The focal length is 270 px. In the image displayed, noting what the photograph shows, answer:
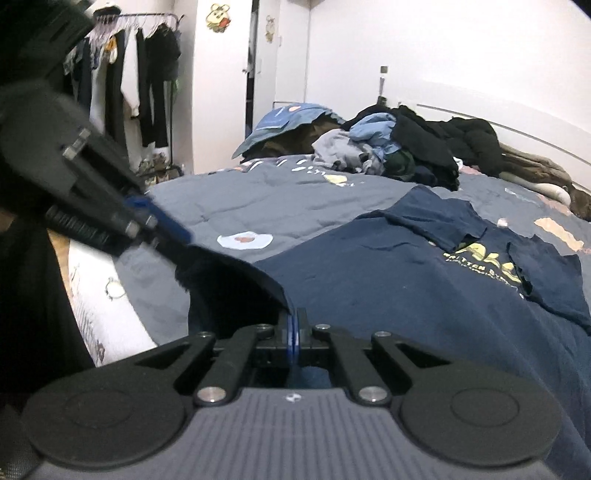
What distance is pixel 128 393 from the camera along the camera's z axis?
49 millimetres

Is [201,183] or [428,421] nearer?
[428,421]

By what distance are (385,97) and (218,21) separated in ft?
4.518

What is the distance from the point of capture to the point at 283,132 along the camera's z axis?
1112 mm

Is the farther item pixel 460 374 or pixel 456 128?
pixel 456 128

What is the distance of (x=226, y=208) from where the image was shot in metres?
0.478

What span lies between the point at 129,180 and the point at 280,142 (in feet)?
3.573

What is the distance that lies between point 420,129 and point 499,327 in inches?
29.02

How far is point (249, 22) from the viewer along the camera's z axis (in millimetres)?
1459

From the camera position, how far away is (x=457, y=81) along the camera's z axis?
1.360 meters

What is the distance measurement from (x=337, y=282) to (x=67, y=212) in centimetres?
25.6

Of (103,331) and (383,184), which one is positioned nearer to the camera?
(103,331)

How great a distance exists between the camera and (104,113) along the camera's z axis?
151.1 cm

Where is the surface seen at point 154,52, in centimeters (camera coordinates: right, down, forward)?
(-93.9, -134.4, 135.6)

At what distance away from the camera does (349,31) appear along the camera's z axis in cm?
178.3

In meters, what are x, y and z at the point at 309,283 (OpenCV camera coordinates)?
(0.019, 0.037, 0.290)

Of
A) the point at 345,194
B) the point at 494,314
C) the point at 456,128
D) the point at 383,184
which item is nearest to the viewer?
the point at 494,314

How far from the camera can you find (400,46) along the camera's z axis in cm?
156.1

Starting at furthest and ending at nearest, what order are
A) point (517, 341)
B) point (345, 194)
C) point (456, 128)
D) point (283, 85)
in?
1. point (283, 85)
2. point (456, 128)
3. point (345, 194)
4. point (517, 341)

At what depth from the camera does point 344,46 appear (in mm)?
1880

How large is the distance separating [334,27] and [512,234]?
2394 mm

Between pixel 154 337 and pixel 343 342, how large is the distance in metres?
0.232

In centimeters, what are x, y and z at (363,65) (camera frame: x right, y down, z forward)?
(59.4, -151.8, 185.1)
